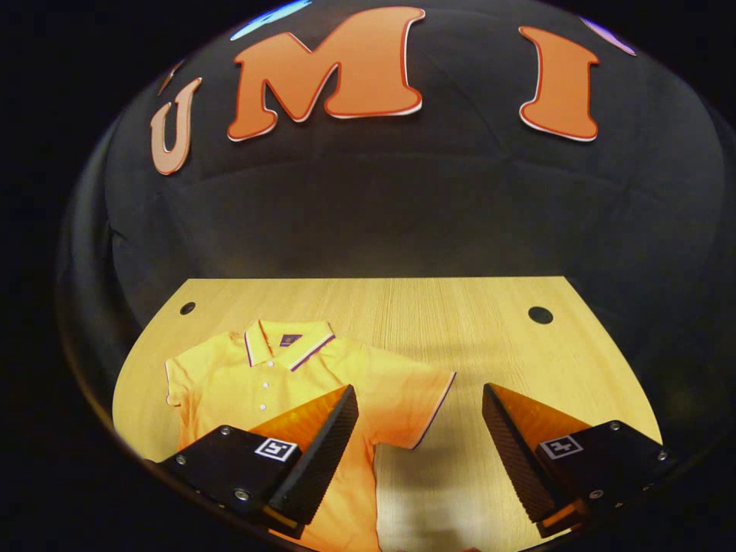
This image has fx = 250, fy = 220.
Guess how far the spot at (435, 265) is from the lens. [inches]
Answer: roughly 19.3 in
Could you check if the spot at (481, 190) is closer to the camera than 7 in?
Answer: no
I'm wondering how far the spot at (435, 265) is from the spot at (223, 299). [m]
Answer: roughly 0.517 m
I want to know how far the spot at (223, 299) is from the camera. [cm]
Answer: roughly 54.1 cm
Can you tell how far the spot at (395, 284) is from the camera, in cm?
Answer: roughly 51.7 cm
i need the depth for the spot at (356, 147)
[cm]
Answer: roughly 34.1 cm
